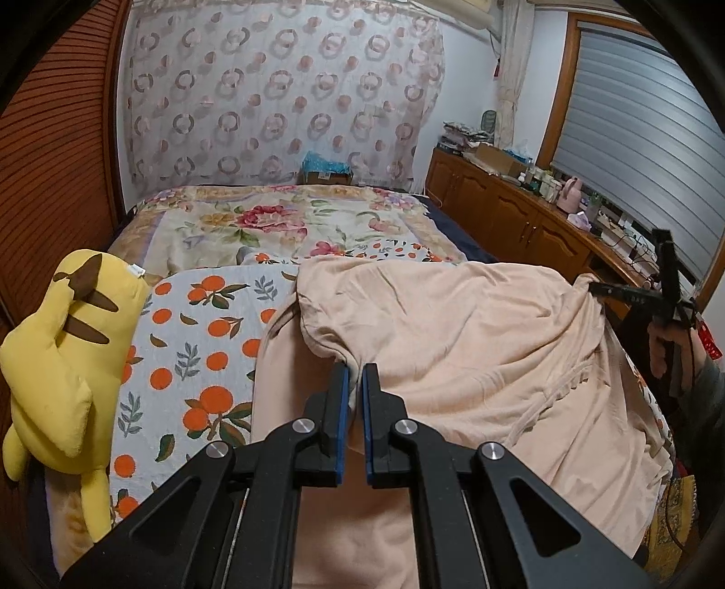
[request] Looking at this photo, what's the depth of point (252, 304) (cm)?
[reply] 26.2 centimeters
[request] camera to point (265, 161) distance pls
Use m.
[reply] 1.693 meters
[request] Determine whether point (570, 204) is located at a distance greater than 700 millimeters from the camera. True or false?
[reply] true
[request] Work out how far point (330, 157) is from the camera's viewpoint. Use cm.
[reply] 182.8 centimeters
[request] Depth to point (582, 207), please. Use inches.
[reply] 48.0 inches
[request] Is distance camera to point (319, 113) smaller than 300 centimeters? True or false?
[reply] true
